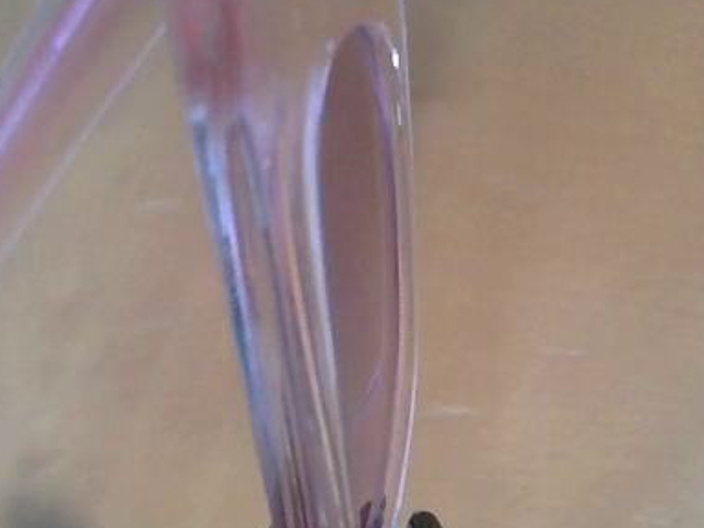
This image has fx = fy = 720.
What's the distance between the surface at (x=550, y=155) and the surface at (x=70, y=302)? In centimeters, please. No need to be exact. Spell it out. Fifteen centimetres.
How far is the surface at (x=642, y=427) from where the picture was taken? In centimeters, please. No need to be exact. Spell it out. Fourteen centimetres.
From where the camera stands, is the surface at (x=563, y=172) or the surface at (x=70, y=302) closer? The surface at (x=563, y=172).
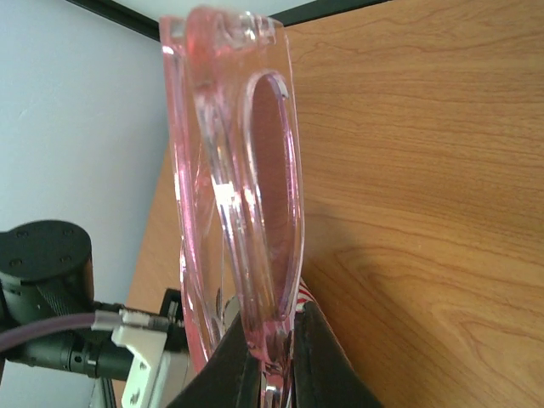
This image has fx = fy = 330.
What's the distance between the surface at (x=316, y=331) and the surface at (x=457, y=184)? In centimeters, please. No need to be exact. Spell it out. Sixteen centimetres.
How far is the surface at (x=464, y=195) from where the picture was taken? In centimeters, please. No need to be exact. Spell it out. Nineteen centimetres.
From where the camera stands, is the surface at (x=365, y=157) or the surface at (x=443, y=150) closer? The surface at (x=443, y=150).
